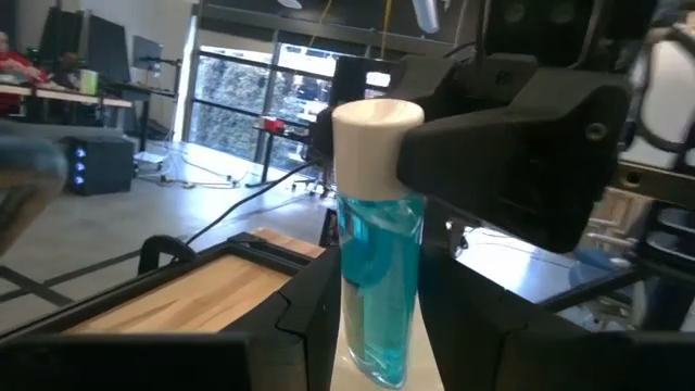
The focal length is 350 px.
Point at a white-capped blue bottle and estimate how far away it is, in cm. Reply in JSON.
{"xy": [380, 206], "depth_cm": 9.1}
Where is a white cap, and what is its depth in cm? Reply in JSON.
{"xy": [373, 121], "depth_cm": 8.4}
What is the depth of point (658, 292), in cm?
50.5
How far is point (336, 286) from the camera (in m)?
0.087
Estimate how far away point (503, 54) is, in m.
0.157
